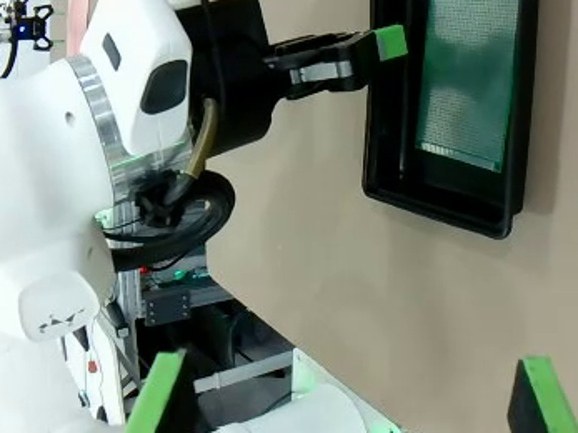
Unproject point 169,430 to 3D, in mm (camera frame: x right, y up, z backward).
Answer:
(-25, -44, -116)

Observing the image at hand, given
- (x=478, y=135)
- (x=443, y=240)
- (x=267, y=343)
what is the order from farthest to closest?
1. (x=267, y=343)
2. (x=443, y=240)
3. (x=478, y=135)

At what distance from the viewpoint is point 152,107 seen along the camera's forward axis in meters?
0.274

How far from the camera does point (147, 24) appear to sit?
0.851ft

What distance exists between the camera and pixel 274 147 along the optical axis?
0.596 metres

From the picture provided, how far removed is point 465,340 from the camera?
0.409m

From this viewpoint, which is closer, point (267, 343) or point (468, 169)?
point (468, 169)

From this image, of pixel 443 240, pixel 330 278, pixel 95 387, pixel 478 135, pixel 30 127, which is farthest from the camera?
pixel 95 387

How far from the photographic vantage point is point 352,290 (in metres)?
0.516

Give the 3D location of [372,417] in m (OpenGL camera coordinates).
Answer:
(0.104, -0.260, -0.737)

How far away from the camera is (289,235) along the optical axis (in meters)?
0.594

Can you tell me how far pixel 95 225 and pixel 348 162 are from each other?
24.5cm

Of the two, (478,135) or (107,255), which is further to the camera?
(478,135)

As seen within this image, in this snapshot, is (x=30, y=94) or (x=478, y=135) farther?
(x=478, y=135)

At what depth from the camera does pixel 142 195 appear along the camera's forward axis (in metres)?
0.317

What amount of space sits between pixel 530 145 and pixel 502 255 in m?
0.076

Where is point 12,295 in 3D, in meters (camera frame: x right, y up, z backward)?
(-0.138, -0.040, -0.275)

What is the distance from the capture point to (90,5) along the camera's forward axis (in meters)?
1.739

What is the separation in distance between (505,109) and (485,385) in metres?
0.194

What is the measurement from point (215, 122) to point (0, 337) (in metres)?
2.909

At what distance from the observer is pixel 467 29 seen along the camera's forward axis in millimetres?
369

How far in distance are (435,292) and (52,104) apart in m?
0.294

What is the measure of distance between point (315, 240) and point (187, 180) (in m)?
0.256
